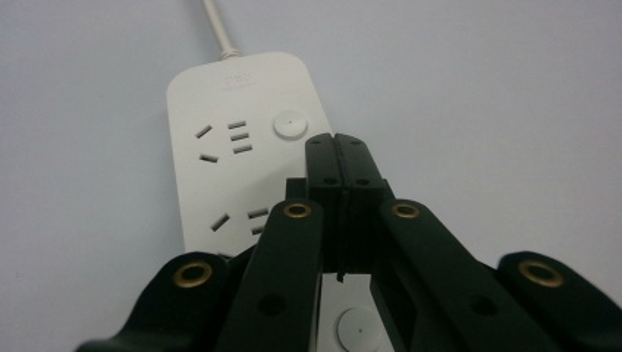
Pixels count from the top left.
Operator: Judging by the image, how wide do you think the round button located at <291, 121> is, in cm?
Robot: 1.4 centimetres
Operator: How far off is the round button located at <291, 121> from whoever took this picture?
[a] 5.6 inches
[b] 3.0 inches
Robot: [a] 5.6 inches
